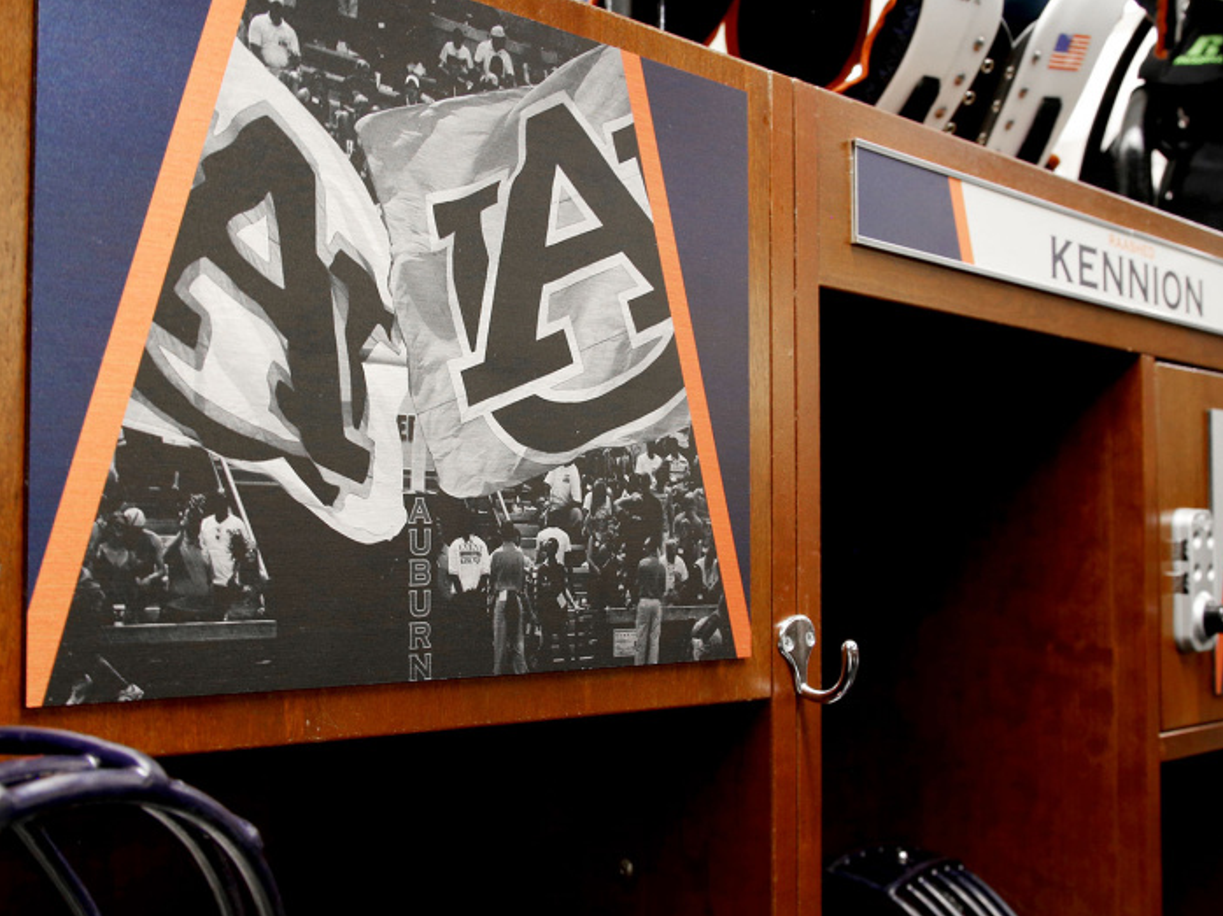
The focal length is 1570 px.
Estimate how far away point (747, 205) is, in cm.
121.8
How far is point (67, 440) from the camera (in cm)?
91.9
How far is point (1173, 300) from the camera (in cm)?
161.0
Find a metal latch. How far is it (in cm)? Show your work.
Position in the image: (1195, 584)
Endpoints: (1188, 508), (1202, 652)
Apparent span = √((1202 − 1188)² + (652 − 508)²) = 145 px
Actual span ≈ 14.7 cm
Depth = focal length × actual span / apparent span = 1570 × 14.7 / 145 = 159.2 cm
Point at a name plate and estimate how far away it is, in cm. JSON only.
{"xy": [1066, 253], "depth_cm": 146.9}
